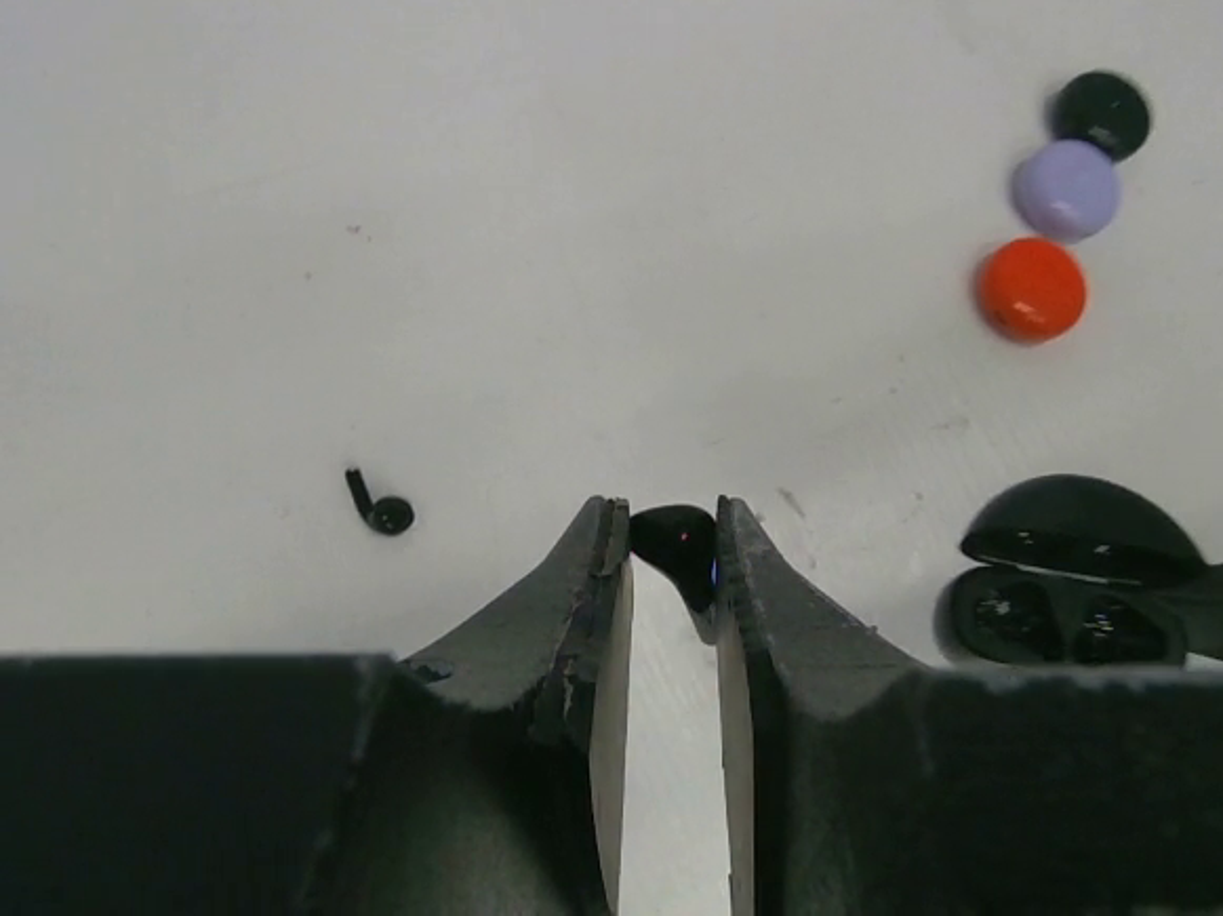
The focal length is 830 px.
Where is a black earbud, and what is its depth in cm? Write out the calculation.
Position in the image: (390, 516)
Edge pixels: (350, 490), (408, 527)
Apparent size = √((408 − 350)² + (527 − 490)²) = 69 px
Physical size ≈ 2.7 cm
Depth = focal length × physical size ÷ apparent size = 830 × 2.7 ÷ 69 = 32.5 cm
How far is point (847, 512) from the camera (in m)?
0.348
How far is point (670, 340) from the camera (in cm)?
35.6
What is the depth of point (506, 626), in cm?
8.8
